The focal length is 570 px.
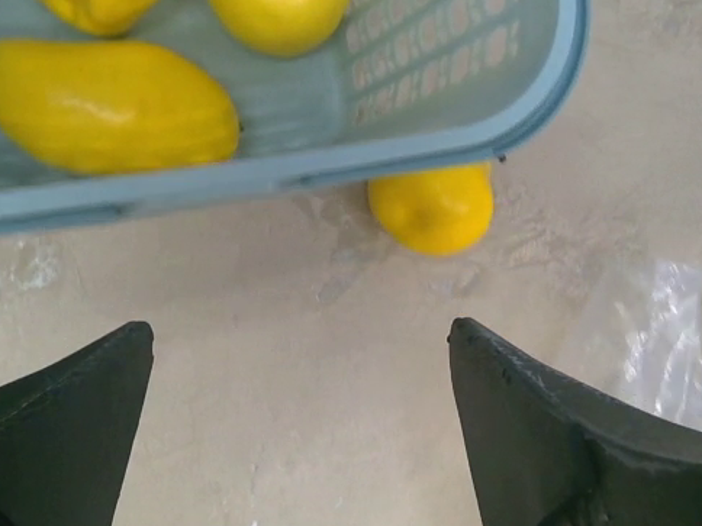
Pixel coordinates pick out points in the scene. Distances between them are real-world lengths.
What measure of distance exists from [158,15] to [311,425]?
0.258m

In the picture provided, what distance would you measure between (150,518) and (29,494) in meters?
0.263

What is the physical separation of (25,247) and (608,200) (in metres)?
0.405

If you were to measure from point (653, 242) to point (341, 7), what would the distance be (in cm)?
32.6

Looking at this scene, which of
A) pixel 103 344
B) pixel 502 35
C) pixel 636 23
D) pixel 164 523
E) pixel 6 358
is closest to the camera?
pixel 103 344

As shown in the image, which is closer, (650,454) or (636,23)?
(650,454)

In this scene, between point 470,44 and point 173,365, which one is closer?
point 470,44

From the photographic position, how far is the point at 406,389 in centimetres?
37.9

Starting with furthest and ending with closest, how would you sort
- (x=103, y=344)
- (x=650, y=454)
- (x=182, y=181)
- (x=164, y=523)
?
(x=164, y=523)
(x=182, y=181)
(x=103, y=344)
(x=650, y=454)

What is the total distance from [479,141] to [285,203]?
0.173 m

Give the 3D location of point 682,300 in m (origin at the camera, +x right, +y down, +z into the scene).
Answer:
(0.273, 0.031, 0.472)

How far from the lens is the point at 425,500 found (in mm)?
387

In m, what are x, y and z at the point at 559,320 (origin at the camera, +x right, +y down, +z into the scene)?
(0.154, 0.043, 0.426)

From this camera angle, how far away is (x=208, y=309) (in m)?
0.328

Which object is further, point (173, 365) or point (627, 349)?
point (627, 349)

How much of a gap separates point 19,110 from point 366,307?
0.223 m

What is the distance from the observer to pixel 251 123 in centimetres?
33.4

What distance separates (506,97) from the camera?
0.671ft

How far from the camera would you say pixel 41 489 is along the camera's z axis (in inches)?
3.57

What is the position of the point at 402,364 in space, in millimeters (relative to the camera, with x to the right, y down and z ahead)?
(34, 67, 377)

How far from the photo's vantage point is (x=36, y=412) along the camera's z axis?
88 mm

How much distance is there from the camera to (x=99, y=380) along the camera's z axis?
0.113 metres

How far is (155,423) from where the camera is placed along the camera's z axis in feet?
1.046
